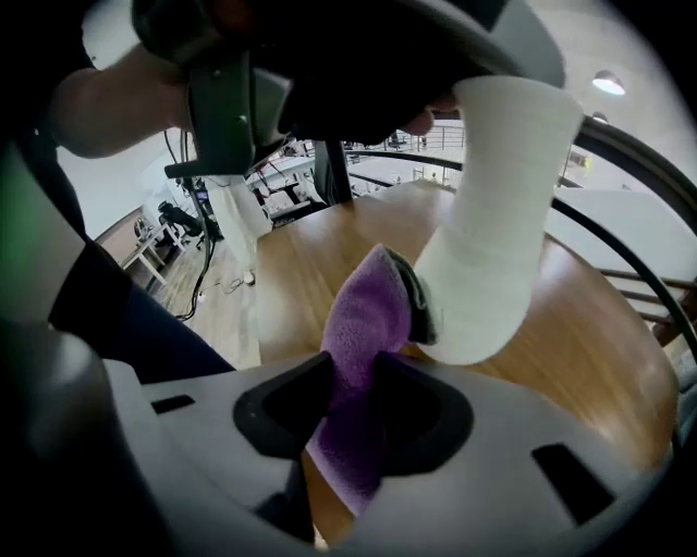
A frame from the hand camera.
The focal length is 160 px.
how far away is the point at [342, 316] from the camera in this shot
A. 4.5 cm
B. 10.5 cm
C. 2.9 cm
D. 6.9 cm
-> B
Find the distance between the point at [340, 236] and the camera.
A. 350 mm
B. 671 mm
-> A
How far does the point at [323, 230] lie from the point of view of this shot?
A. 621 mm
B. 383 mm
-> B
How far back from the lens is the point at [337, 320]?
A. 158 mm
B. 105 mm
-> B
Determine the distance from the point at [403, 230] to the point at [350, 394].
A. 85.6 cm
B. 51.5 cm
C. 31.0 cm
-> C
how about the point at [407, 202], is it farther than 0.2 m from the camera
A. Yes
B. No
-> A
